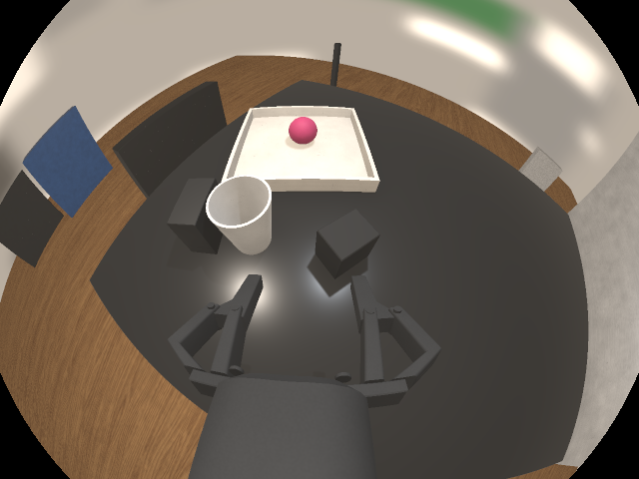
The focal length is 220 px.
I want to know how far the ball at 303,130 is from the camera. (in inches) No need to be exact.
Answer: 14
dist the box at 196,218 to the surface at 168,302, in inches? No need to be exact.
Answer: 5
From where this photo was taken, how far away is the box at 196,218, in inches? No need to be exact.
Answer: 9
